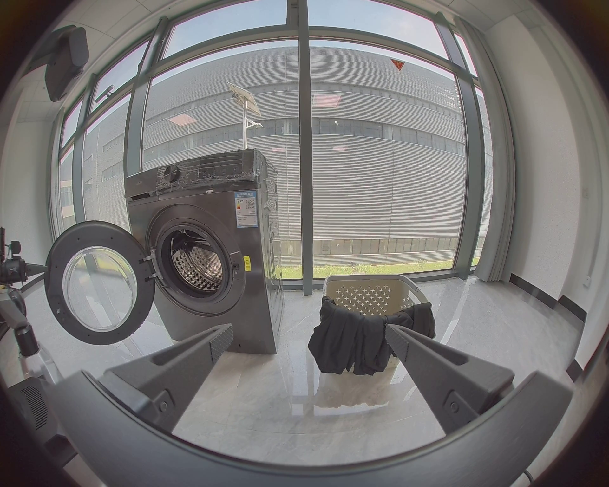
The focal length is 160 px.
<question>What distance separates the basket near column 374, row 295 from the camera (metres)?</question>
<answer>0.711 m.</answer>
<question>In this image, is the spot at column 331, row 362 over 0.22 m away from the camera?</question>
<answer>Yes.</answer>
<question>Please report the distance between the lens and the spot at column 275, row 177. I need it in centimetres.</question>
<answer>75.3 cm.</answer>
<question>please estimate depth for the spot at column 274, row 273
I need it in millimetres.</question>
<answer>704 mm.</answer>
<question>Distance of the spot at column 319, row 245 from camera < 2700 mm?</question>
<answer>Yes.</answer>
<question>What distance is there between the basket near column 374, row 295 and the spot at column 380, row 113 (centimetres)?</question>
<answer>121.0 cm.</answer>
